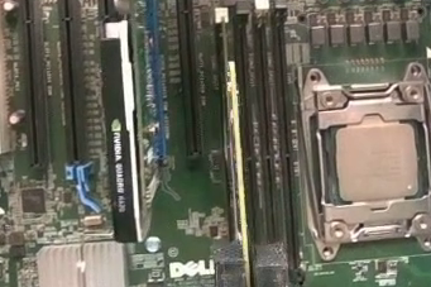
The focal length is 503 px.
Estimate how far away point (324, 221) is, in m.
0.266
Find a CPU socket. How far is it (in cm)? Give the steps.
Pixel: (369, 162)
Edge pixels: (365, 84), (381, 239)
Apparent size = √((381 - 365)² + (239 - 84)²) = 156 px
Real size ≈ 8.3 cm
Depth = focal length · real size / apparent size = 503 · 8.3 / 156 = 26.8 cm
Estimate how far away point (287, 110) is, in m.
0.270
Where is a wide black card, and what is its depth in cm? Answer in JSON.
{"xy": [118, 144], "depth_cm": 19.8}
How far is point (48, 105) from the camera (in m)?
0.264
